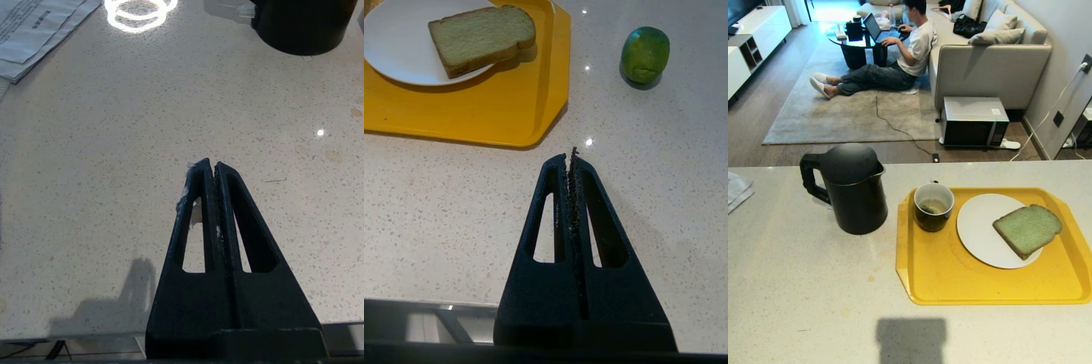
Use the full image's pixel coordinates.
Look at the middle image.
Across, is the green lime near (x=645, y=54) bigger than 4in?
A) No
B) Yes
A)
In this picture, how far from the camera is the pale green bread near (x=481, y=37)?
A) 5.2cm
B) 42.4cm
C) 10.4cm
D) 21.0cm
B)
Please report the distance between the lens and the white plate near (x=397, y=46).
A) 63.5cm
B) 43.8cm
B)
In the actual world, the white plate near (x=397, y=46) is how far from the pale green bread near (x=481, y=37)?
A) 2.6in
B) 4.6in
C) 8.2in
B)
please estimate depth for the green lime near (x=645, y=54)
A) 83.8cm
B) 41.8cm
B)
